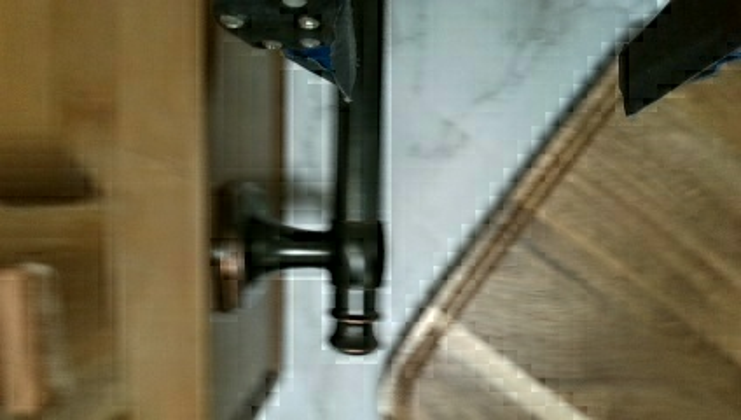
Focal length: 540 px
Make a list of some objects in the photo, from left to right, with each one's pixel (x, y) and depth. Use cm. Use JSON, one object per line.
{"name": "wooden drawer", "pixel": [121, 121], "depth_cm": 17.6}
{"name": "wooden cutting board", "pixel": [607, 282], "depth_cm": 28.3}

